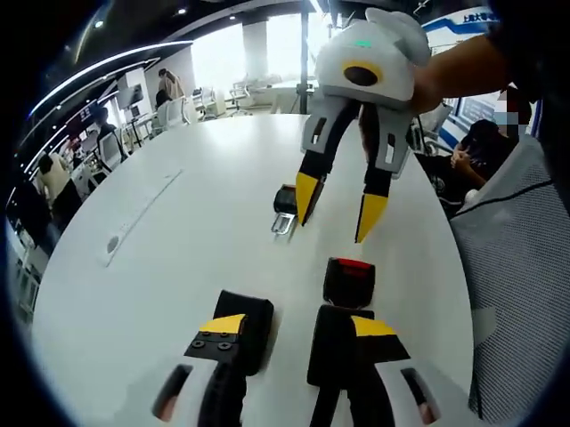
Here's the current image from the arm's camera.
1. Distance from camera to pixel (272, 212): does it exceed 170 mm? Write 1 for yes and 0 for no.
1
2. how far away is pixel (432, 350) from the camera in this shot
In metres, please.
0.125 m
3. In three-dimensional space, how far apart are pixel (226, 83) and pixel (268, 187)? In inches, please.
196.3 in
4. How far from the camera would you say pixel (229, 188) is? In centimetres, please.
31.0 cm
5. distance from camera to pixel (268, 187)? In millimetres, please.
308 mm
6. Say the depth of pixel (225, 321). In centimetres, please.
9.1 cm
